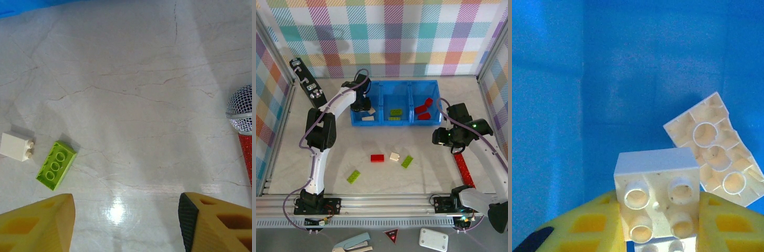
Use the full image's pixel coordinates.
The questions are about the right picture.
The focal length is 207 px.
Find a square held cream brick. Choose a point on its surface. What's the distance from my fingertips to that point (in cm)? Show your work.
Where the fingertips would meet: pixel (660, 204), depth ≈ 9.3 cm
Square held cream brick: pixel (656, 189), depth ≈ 7.2 cm
Ahead = object depth − fingertip depth = 7.2 − 9.3 = -2.1 cm
Right of the fingertips ≈ -0.1 cm
Down from the fingertips ≈ -1.3 cm
Distance = √(ahead² + right² + down²) = √((-2.1)² + (-0.1)² + (-1.3)²) = 2.5 cm
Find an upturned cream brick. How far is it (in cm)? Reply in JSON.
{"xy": [717, 157], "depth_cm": 10.8}
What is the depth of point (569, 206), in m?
0.12
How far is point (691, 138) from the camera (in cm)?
10.5
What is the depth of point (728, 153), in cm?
10.8
